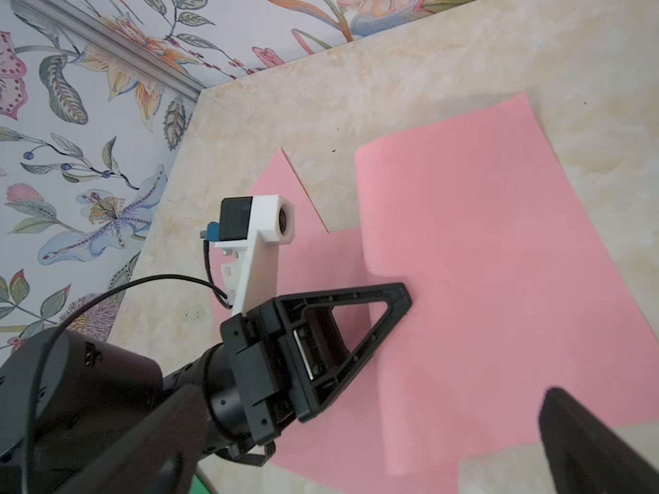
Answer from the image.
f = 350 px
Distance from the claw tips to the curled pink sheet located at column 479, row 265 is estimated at 154 millimetres.
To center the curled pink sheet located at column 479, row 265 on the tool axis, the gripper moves 69 millimetres right and 44 millimetres down.
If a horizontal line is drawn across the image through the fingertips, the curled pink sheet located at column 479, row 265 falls above it.
